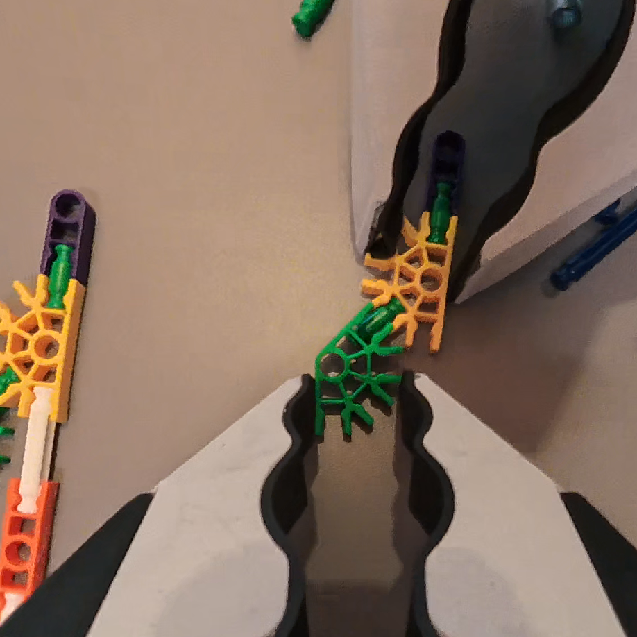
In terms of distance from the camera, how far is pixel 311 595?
0.142 m

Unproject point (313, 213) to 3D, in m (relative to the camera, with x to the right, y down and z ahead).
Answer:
(-0.001, -0.028, 0.169)

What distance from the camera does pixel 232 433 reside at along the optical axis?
0.108 m

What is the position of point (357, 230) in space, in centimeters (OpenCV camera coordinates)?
(1.1, -2.2, 15.8)

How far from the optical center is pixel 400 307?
15.5cm

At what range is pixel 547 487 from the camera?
0.089 meters

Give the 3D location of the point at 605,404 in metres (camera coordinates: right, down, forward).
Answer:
(0.083, 0.025, 0.154)

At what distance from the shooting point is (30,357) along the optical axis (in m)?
0.155

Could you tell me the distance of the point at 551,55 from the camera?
180 mm

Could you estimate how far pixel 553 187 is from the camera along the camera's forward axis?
122 mm

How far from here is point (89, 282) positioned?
0.165 metres

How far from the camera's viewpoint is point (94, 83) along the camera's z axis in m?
0.179
